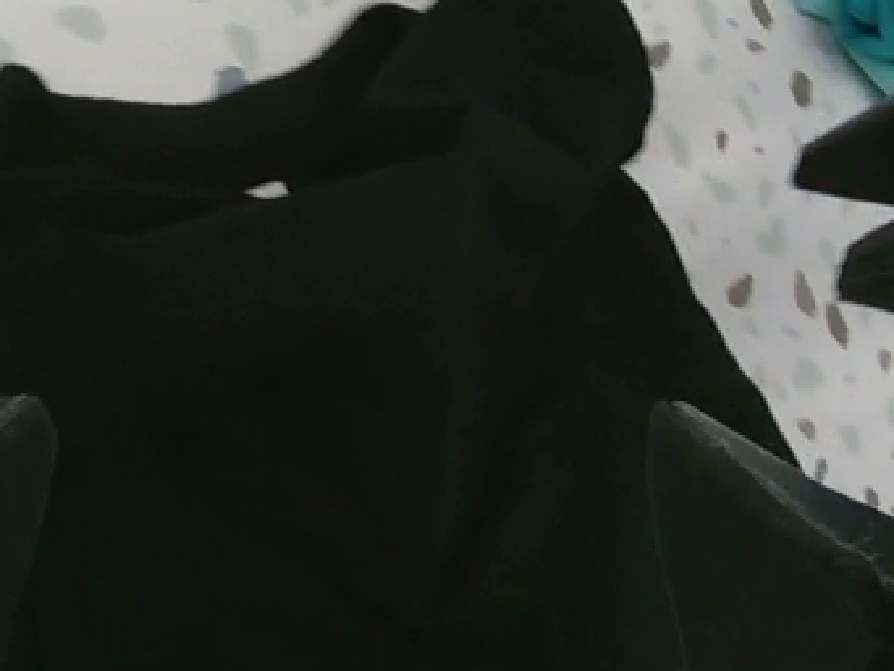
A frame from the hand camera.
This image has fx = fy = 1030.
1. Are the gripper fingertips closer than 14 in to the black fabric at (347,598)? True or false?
true
